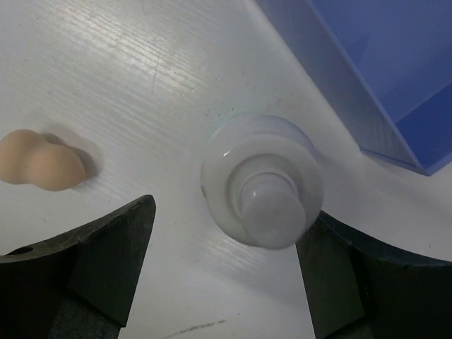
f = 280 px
(1) one word, left or right: which side of the tray seen at 318,70 is the peach sponge seen at 39,161 on in the picture? Format: JSON
Solution: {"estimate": "left"}
(2) Keeping the small white bottle seen at 263,188 where it is, which way must the peach sponge seen at 39,161 be moved to reach it, right or left? Format: JSON
Solution: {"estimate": "right"}
(3) Does the small white bottle seen at 263,188 have to move farther from or closer to the camera to get to the tray seen at 318,70? Format: JSON
Solution: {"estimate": "farther"}
(4) Suppose the gripper extends 0.07 metres forward. Do the fingertips end up short of the point level with the peach sponge seen at 39,161? Format: JSON
Solution: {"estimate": false}
(5) To get to the small white bottle seen at 263,188, what vertical direction in the photo does the tray seen at 318,70 need to move in? Format: JSON
Solution: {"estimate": "down"}
